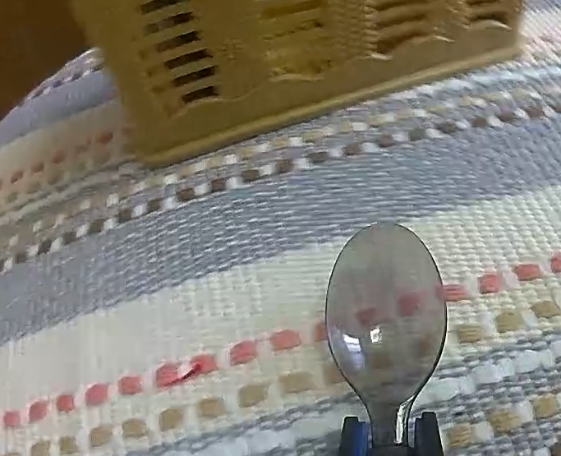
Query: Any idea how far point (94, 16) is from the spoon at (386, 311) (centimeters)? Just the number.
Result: 13.0
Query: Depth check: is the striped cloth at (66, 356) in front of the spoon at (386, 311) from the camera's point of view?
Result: no
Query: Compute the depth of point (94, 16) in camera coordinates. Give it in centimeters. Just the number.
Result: 14.7
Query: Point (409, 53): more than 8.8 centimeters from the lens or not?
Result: yes
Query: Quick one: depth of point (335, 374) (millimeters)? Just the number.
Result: 137
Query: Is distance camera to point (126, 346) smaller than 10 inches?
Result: yes
